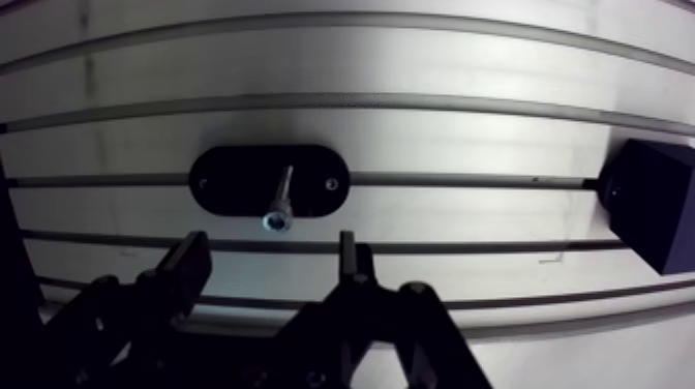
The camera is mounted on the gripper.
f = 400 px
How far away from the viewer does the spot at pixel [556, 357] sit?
Somewhere near 0.292m.

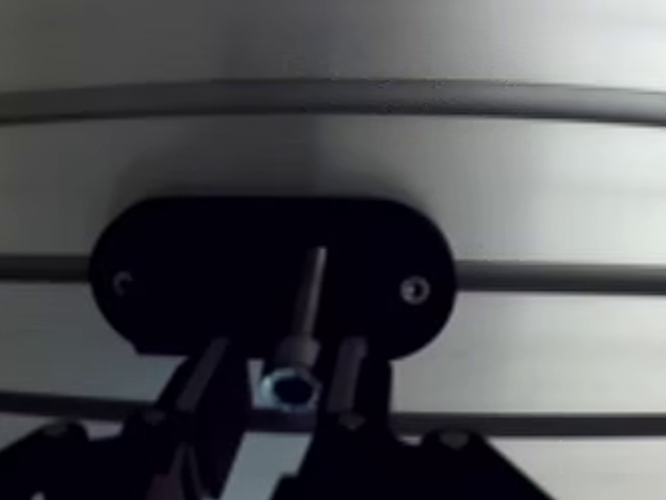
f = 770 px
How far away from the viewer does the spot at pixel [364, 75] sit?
Somewhere near 0.196m.

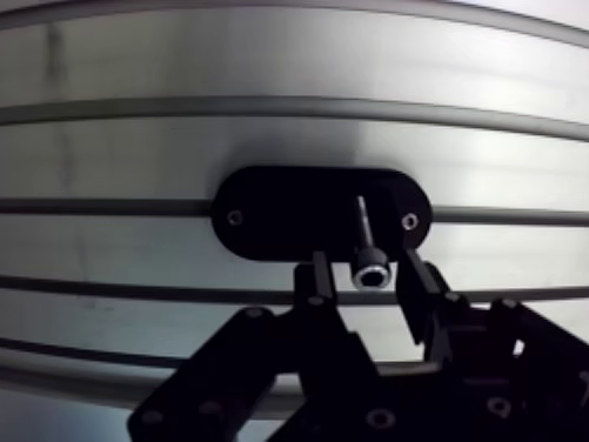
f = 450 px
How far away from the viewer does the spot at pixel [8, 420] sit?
Somewhere near 0.263m.

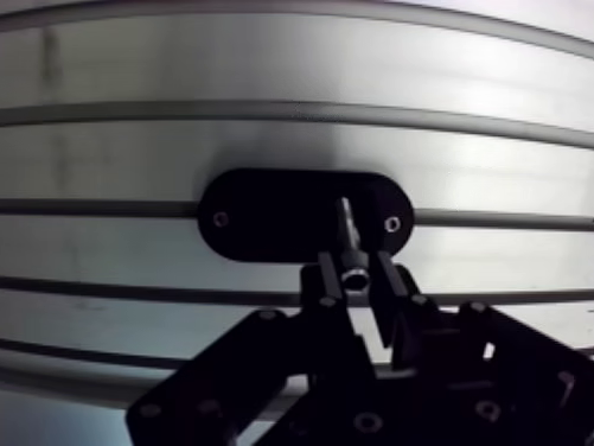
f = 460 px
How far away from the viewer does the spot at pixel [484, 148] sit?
Somewhere near 0.214m.

